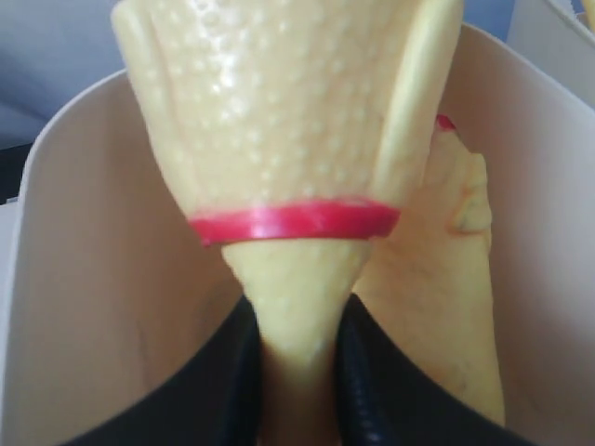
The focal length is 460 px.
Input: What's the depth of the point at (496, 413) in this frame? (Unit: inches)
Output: Roughly 5.8 inches.
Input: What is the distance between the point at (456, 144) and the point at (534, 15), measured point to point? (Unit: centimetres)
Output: Roughly 9.6 centimetres.
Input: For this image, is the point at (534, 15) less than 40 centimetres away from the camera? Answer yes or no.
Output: Yes.
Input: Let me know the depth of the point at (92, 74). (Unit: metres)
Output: Roughly 0.468 metres.
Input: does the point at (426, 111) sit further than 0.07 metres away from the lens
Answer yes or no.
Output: Yes.
